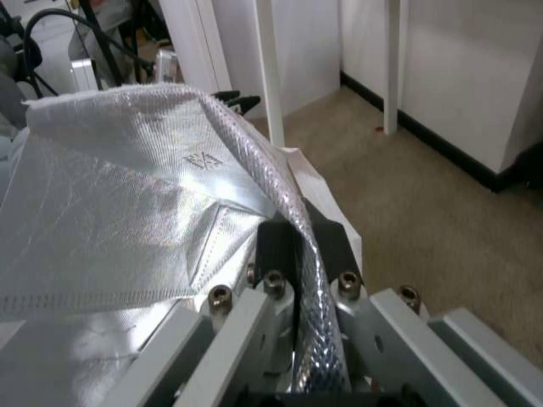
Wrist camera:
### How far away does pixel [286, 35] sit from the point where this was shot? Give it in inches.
around 50.8 inches

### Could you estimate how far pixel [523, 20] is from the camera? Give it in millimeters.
around 678 millimeters

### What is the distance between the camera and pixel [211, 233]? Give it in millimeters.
around 188 millimeters

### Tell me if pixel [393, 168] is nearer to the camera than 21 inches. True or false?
false

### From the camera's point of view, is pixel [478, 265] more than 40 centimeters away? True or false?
true

